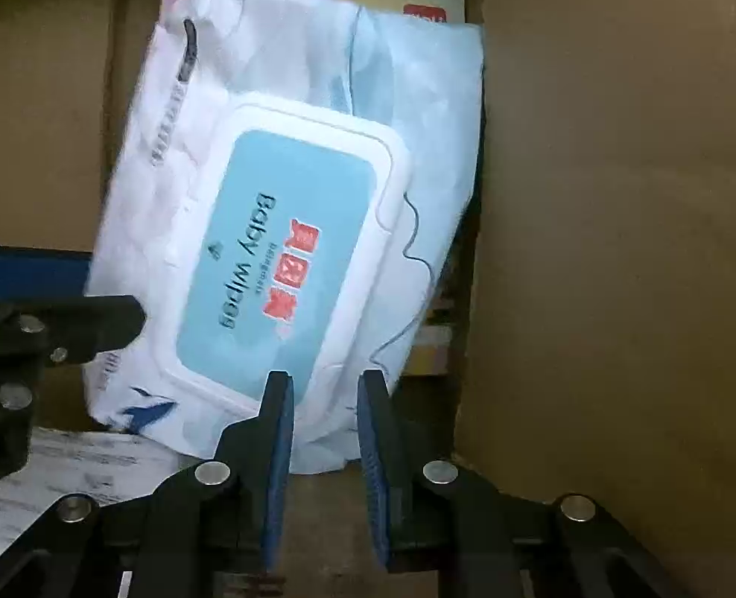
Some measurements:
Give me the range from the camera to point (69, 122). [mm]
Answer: 161 mm
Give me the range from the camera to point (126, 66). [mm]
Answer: 161 mm
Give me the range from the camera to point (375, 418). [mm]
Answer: 94 mm
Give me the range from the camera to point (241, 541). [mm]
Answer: 62 mm
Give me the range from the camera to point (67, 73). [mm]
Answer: 154 mm
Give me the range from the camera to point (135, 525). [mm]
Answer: 61 mm
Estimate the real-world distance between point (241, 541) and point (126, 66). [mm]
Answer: 190 mm
